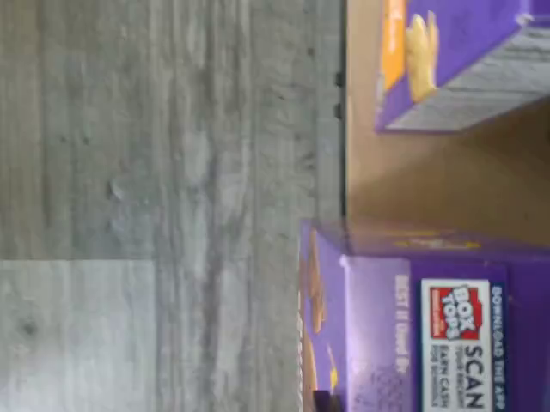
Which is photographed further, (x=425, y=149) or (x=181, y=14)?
(x=181, y=14)

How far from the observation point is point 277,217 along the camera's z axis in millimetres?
389

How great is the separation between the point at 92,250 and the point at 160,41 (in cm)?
16.3

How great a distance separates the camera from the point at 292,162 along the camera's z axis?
1.272 feet

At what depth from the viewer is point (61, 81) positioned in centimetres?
38.6

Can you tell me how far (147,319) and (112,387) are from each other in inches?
2.28

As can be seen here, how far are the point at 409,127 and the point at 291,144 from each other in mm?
116

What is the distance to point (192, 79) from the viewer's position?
385mm

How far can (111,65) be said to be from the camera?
38.5 centimetres

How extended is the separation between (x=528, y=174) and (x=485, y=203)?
0.030 metres

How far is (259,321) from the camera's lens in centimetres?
39.2

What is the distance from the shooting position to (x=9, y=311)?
0.393 metres

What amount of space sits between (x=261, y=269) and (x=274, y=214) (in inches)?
1.71

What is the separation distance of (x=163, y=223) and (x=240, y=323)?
0.311 ft

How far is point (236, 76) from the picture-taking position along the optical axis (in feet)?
1.263

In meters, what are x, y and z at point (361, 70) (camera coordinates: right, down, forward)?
(0.048, -0.088, 0.317)

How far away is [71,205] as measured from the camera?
0.389 m

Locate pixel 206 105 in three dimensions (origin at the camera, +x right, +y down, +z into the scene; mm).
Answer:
(-56, -82, 386)

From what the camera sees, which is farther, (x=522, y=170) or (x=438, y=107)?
(x=522, y=170)

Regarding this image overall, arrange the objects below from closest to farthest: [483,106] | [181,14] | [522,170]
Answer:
[483,106] → [522,170] → [181,14]

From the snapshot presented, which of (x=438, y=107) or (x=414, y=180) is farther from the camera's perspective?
(x=414, y=180)

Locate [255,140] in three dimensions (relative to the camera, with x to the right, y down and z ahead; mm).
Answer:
(-20, -56, 387)

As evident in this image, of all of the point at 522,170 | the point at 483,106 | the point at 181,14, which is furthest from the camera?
the point at 181,14
